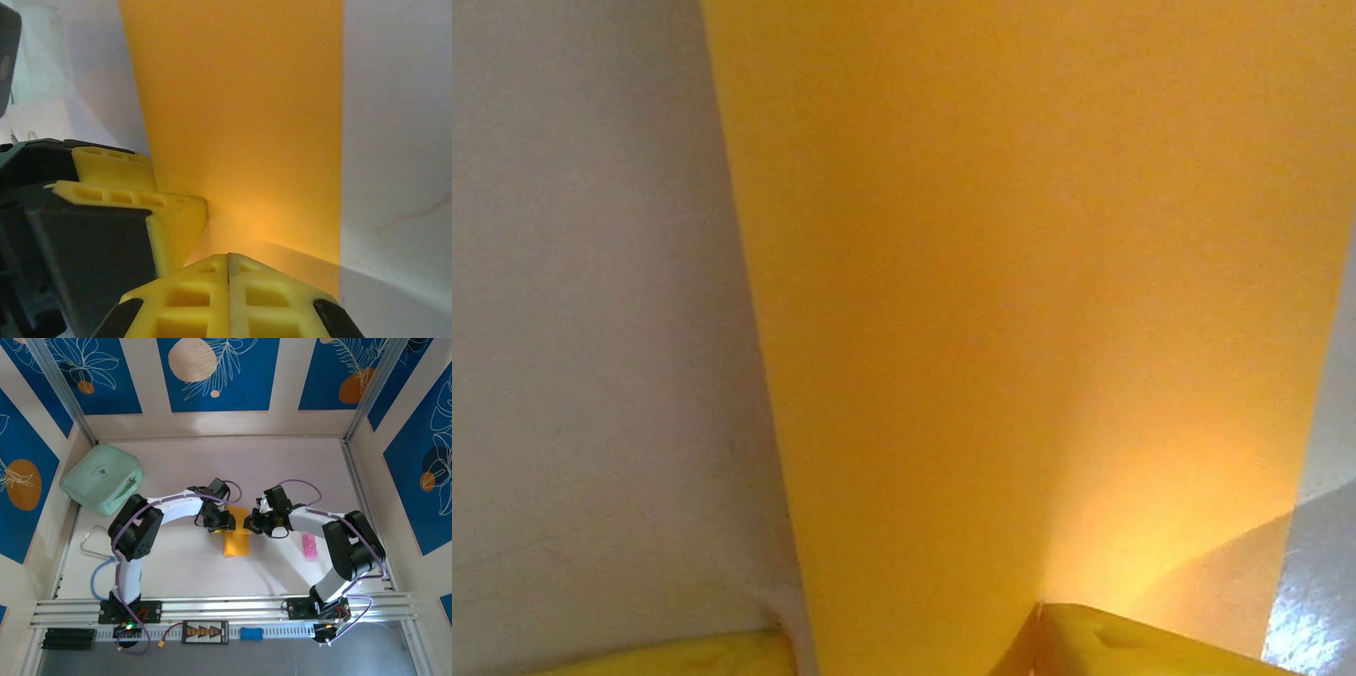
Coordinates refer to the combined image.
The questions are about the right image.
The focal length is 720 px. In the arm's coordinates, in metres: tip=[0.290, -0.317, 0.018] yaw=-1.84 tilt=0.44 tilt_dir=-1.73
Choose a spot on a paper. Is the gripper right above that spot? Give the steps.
Paper: pixel (1039, 285)
Where the gripper would land: (888, 640)
Gap right in the image ≈ 0.020 m
Gap up in the image ≈ 0.046 m
Image right, in the arm's axes = (cos(yaw), sin(yaw)) = (cos(-1.84), sin(-1.84)) = (-0.266, -0.964)
Image up, in the arm's axes = (-sin(yaw), cos(yaw)) = (0.964, -0.266)
Move = gap right * image right + gap up * image up = 0.020 * (-0.266, -0.964) + 0.046 * (0.964, -0.266) = (0.039, -0.032) m
Goal = tip + move = (0.290, -0.317) + (0.039, -0.032) = (0.329, -0.349) m
Length of the move = sqrt(0.039^2 + (-0.032)^2) = 0.050 m
Lined up (within 0.02 m)? 0.050 >= 0.02, so no
